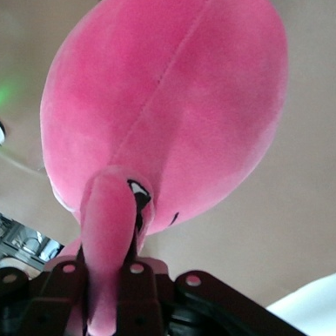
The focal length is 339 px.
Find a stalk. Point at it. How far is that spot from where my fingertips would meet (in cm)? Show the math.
Where the fingertips would meet: at (110, 258), depth ≈ 16.4 cm
Stalk: at (103, 249), depth ≈ 12.4 cm
Forward = object depth - fingertip depth = 12.4 - 16.4 = -4.0 cm
Right of the fingertips ≈ 0.0 cm
Down from the fingertips ≈ -1.9 cm
Straight-line distance = sqrt(forward^2 + right^2 + down^2) = sqrt((-4.0)^2 + 0.0^2 + (-1.9)^2) = 4.4 cm
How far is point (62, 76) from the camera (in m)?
0.182
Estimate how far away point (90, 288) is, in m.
0.122
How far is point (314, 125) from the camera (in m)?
0.551
